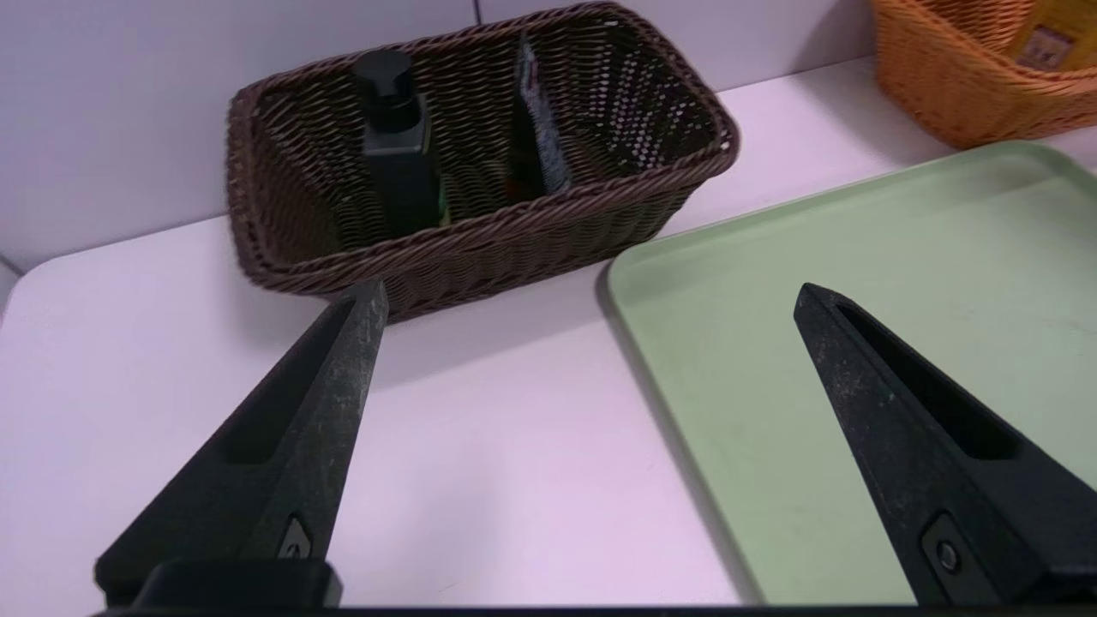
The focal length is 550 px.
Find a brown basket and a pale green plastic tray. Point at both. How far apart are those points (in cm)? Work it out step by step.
Brown basket: pixel (649, 138), depth ≈ 40.3 cm
Pale green plastic tray: pixel (954, 242), depth ≈ 39.5 cm
Difference across the image ≈ 23.3 cm
Depth difference = 40.3 − 39.5 = 0.8 cm
Distance = √(difference across the image² + depth difference²) = √(23.3² + 0.8²) = 23.3 cm
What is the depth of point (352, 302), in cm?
11.1
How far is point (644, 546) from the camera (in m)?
0.292
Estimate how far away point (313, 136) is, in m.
0.406
